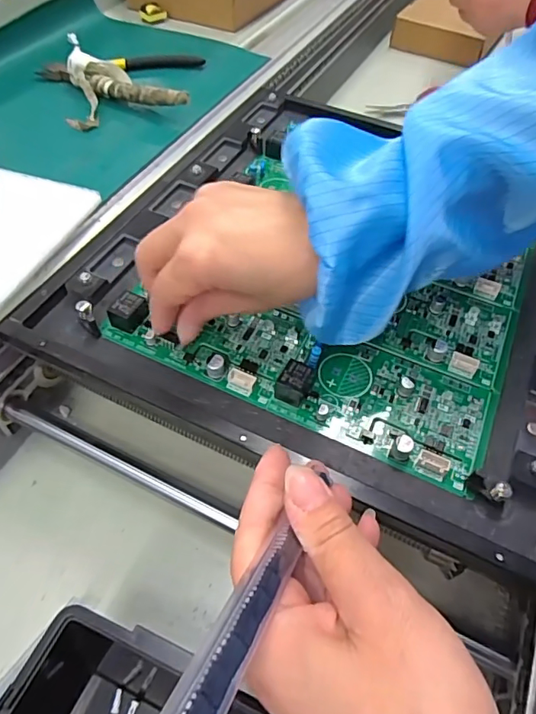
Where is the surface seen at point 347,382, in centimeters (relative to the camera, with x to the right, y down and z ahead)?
(4.7, 1.5, 29.9)

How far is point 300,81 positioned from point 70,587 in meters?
0.554

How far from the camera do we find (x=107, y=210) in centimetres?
37.6

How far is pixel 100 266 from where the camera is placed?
339 millimetres

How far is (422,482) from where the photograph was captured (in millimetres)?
265

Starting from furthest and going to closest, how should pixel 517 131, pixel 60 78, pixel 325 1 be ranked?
1. pixel 325 1
2. pixel 60 78
3. pixel 517 131

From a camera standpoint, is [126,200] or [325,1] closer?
[126,200]

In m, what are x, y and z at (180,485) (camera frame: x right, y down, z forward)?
(-0.057, 0.083, 0.337)

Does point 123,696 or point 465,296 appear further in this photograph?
point 465,296

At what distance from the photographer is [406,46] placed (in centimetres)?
79.6

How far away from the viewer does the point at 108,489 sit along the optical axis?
36.9 cm

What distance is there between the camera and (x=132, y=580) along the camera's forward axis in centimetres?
33.4

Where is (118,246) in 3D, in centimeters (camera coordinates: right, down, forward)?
(-10.2, -7.6, 34.7)

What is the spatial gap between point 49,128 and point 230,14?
0.846 ft

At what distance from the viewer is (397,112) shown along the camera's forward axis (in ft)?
2.223

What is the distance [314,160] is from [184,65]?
1.118 ft

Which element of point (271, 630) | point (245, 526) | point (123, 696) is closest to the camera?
point (271, 630)

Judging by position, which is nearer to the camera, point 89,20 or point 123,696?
point 123,696

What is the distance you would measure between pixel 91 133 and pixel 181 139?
73 millimetres

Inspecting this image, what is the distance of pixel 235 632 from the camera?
145mm

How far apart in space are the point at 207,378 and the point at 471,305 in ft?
0.596

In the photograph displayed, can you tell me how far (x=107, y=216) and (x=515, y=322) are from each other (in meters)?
0.294

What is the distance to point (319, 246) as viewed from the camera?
22.9cm
